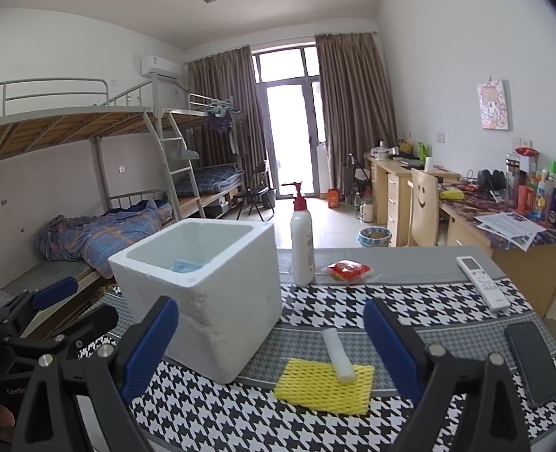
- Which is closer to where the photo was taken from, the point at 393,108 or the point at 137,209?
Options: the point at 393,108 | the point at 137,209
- the point at 137,209
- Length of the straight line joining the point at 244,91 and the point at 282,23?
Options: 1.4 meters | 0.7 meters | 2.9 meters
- 1.4 meters
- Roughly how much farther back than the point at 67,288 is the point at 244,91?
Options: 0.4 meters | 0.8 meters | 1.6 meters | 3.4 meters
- 3.4 meters
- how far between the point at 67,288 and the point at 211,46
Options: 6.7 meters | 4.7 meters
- 4.7 meters
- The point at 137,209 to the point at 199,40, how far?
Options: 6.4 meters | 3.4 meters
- 3.4 meters
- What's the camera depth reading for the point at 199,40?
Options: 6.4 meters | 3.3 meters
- 3.3 meters
